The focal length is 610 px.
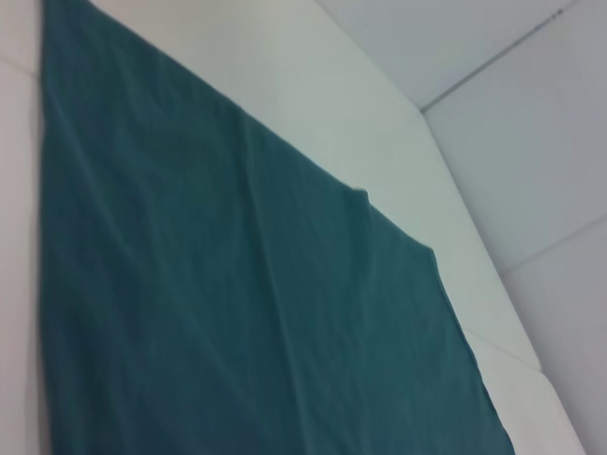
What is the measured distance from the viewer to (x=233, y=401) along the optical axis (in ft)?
1.031

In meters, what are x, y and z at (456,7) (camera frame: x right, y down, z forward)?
(0.260, -0.374, 1.045)

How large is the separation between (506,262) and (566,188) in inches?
6.00

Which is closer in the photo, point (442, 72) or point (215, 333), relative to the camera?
point (215, 333)

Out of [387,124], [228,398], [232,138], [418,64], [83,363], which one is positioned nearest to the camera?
[83,363]

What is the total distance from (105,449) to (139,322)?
0.207ft

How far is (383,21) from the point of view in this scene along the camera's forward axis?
3.407 ft

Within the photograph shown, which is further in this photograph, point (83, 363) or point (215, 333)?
point (215, 333)

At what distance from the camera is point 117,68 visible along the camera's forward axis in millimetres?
404

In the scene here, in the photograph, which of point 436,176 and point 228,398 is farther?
point 436,176

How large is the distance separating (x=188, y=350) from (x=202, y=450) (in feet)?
0.159

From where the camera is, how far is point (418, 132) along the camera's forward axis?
3.580 feet

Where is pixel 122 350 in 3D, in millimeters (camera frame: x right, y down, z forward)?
(-82, 56, 274)

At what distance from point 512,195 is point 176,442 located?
2.959 feet

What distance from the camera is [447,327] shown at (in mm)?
645

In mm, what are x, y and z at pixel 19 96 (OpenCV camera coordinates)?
(-147, -68, 319)

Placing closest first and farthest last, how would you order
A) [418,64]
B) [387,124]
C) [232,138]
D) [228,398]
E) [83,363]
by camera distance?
[83,363], [228,398], [232,138], [387,124], [418,64]

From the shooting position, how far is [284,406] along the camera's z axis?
0.339m

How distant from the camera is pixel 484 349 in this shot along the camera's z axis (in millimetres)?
720

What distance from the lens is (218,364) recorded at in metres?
0.319

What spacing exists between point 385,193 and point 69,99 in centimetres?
45.7

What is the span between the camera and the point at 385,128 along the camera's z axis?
0.915 metres

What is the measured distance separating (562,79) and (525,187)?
0.201 meters
